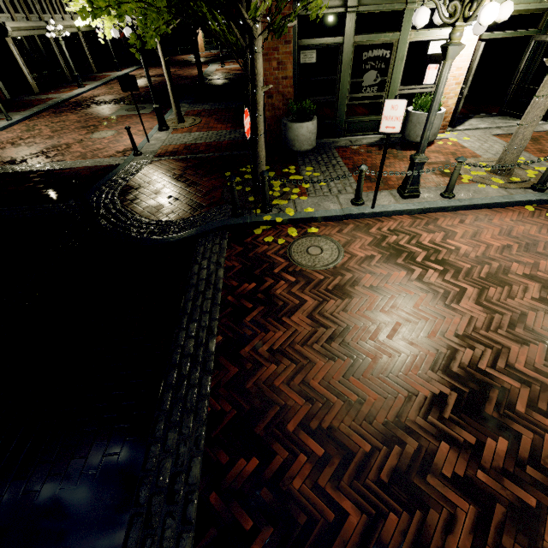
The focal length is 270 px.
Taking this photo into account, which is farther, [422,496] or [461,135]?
[461,135]

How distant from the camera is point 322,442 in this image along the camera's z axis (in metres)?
2.84

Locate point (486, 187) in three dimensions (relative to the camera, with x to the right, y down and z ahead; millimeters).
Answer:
(4860, -1985, 6258)

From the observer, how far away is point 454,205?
575 cm

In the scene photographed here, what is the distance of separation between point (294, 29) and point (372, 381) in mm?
8545

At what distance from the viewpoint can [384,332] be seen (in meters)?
3.76

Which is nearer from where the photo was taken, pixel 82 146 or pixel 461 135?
pixel 461 135

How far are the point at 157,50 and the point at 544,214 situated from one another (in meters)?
12.7

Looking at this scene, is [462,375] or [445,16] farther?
[445,16]

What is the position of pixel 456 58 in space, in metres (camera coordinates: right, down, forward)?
(5.11, -6.02, 7.66)

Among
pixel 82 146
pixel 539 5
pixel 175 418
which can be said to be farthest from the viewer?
pixel 82 146

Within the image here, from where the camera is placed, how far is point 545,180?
230 inches

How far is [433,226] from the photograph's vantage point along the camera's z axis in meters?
5.50

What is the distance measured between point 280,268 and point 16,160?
11148mm

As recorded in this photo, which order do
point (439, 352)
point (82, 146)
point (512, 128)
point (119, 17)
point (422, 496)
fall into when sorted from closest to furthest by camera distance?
point (422, 496)
point (439, 352)
point (119, 17)
point (512, 128)
point (82, 146)

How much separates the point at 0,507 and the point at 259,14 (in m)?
6.44

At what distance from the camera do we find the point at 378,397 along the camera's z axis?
3.13 metres

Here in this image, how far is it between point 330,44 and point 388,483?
9507 mm

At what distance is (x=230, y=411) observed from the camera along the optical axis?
10.2ft

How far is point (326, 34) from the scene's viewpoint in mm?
23641

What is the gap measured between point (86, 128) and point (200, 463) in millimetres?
15008

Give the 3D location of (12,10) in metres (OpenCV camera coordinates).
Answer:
(-17.32, -17.43, 18.14)

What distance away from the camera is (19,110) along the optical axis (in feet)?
51.1
